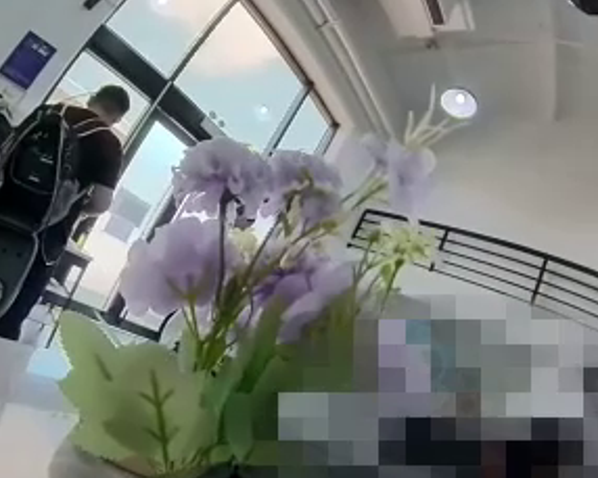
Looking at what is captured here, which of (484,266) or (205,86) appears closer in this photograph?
(205,86)

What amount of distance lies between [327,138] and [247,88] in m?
1.741

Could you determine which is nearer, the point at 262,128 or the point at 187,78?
the point at 187,78

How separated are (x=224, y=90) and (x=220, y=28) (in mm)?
786

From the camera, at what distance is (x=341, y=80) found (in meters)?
4.806

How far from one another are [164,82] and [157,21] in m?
0.698

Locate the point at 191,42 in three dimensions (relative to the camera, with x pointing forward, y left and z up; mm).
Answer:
(3316, 1099, 2290)

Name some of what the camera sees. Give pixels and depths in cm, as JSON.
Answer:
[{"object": "blue sign", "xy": [32, 59], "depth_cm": 192.4}]

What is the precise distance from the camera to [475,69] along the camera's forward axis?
4658 mm

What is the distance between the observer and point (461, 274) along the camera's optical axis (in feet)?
15.001

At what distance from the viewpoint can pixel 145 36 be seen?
9.518ft

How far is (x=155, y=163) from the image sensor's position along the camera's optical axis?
327.4 cm

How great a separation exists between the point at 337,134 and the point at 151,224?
3429mm

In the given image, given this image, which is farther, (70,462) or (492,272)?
(492,272)

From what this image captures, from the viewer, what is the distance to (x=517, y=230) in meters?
4.434

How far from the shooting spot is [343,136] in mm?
5293

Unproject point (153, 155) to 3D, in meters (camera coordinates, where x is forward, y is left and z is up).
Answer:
(3.235, 1.529, 0.968)

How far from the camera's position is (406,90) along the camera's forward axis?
18.487ft
